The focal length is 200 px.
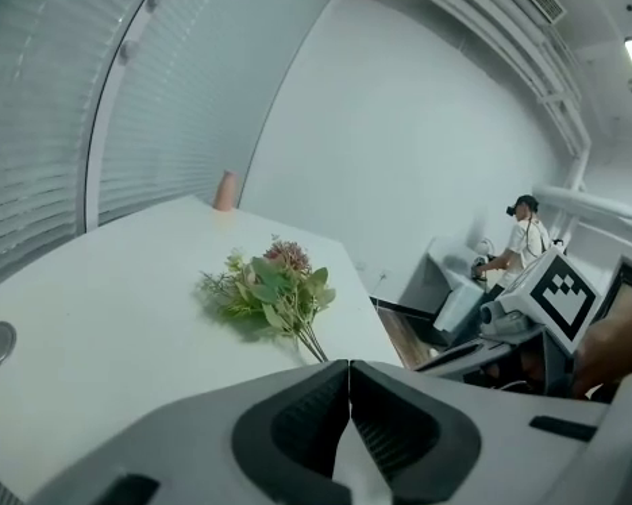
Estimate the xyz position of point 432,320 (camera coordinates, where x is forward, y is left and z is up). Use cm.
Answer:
(155.8, -102.1, -60.8)

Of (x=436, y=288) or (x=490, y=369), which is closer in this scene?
(x=490, y=369)

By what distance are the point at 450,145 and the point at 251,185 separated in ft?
5.552

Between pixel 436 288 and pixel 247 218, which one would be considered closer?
pixel 247 218

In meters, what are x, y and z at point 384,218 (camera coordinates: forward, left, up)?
(1.649, -0.572, 0.298)

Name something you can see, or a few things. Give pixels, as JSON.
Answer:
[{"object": "person", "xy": [527, 235]}, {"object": "flowers", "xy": [270, 293]}]

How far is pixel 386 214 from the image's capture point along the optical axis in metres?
1.639

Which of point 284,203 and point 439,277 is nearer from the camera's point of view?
point 284,203

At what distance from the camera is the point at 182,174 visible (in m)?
0.635

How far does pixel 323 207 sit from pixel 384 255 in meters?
0.718

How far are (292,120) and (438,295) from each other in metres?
2.194

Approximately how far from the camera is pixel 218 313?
0.270 metres

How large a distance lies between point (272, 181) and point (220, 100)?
81.5 centimetres

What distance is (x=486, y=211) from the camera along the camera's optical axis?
167.4 cm

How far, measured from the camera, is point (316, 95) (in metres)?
1.254

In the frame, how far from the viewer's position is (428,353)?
61.41 inches

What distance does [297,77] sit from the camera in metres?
1.194

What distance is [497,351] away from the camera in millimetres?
111
